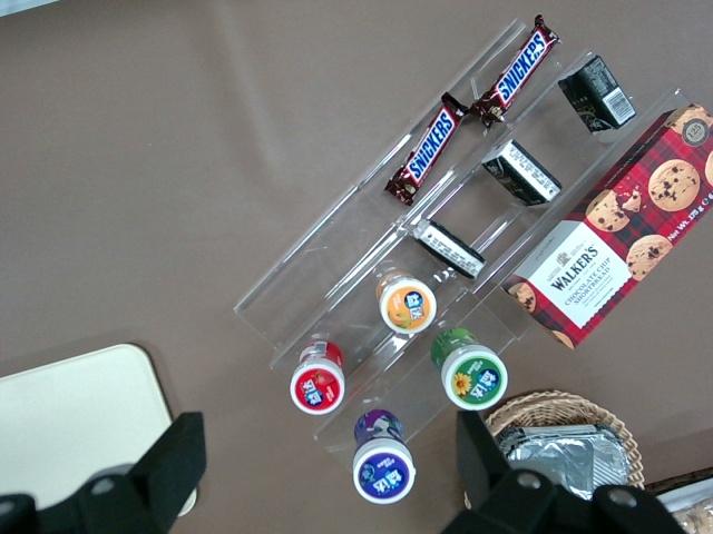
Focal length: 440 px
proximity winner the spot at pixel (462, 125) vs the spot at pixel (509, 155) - the spot at pixel (509, 155)
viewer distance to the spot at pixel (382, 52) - 21.3 inches
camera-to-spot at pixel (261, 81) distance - 21.3 inches
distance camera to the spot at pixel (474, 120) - 21.7 inches
